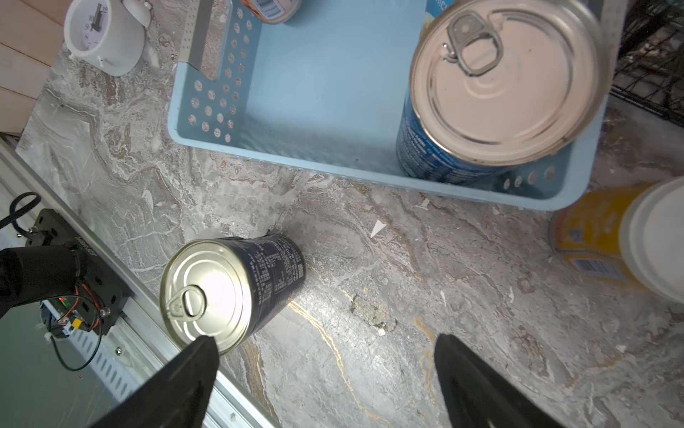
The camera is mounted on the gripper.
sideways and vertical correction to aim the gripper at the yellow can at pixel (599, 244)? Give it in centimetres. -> right: 17.2 centimetres / up: 0.1 centimetres
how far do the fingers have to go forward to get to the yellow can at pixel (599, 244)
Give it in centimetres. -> about 6.8 centimetres
